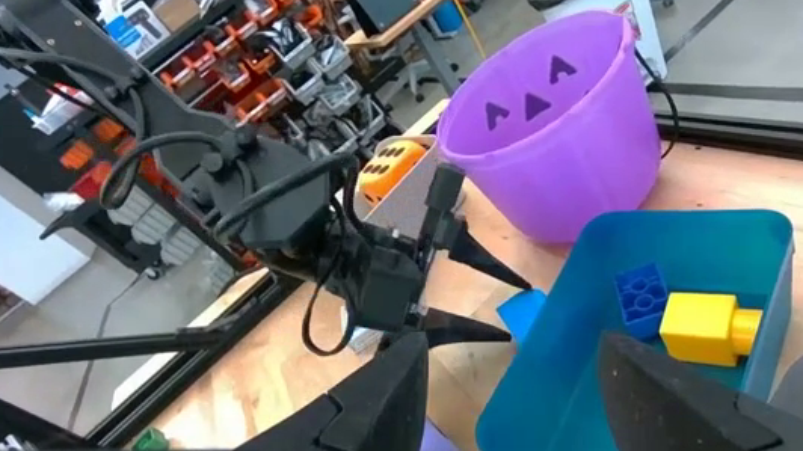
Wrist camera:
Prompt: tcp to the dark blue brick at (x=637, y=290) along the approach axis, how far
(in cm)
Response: 21.3 centimetres

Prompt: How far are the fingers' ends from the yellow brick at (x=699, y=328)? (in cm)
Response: 21.1 centimetres

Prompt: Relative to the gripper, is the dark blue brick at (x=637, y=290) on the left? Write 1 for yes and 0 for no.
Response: 0

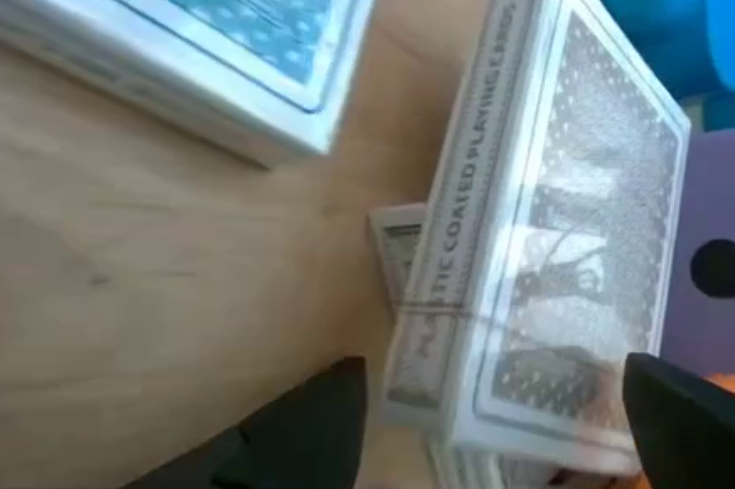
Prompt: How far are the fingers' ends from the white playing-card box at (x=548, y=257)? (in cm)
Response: 2.7 centimetres

